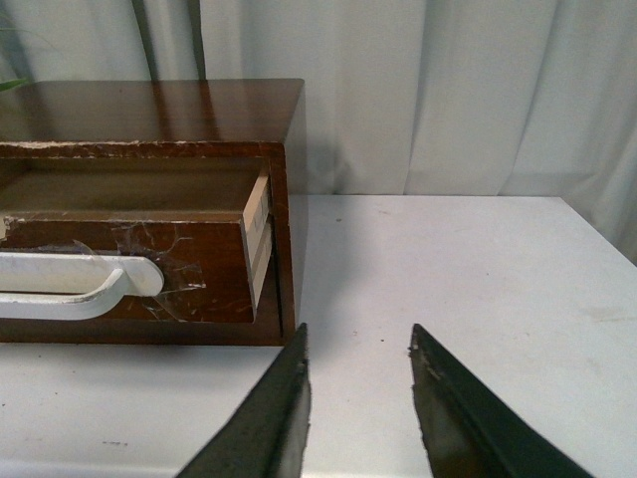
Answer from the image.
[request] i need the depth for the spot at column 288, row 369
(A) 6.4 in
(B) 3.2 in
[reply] (B)
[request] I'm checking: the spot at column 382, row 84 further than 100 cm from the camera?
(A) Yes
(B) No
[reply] (B)
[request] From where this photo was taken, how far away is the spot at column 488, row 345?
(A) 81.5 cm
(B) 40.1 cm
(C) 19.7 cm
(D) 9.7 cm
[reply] (B)
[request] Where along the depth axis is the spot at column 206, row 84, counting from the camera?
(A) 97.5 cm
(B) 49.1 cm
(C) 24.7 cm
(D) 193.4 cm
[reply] (B)
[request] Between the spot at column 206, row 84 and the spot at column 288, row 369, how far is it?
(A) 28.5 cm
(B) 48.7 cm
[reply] (B)
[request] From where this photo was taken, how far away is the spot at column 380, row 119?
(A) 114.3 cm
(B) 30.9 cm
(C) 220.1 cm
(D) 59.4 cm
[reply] (D)
